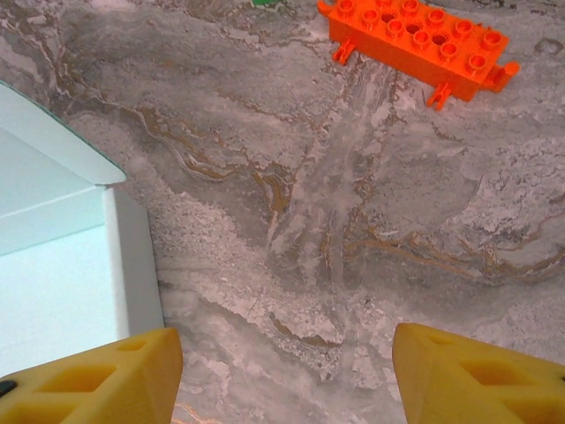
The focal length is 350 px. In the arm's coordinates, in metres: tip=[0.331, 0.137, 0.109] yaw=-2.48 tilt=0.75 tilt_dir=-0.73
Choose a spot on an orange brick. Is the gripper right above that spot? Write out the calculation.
Orange brick: at (415, 40)
Going straight down, the gripper lands at: (316, 329)
Gap right in the image ≈ 0.064 m
Gap up in the image ≈ 0.150 m
Image right, in the arm's axes = (cos(yaw), sin(yaw)) = (cos(-2.48), sin(-2.48)) = (-0.789, -0.614)
Image up, in the arm's axes = (-sin(yaw), cos(yaw)) = (0.614, -0.789)
Move = gap right * image right + gap up * image up = 0.064 * (-0.789, -0.614) + 0.150 * (0.614, -0.789) = (0.042, -0.158) m
Goal = tip + move = (0.331, 0.137) + (0.042, -0.158) = (0.373, -0.021) m
Length of the move = sqrt(0.042^2 + (-0.158)^2) = 0.163 m
Lined up (within 0.02 m)? 0.163 >= 0.02, so no
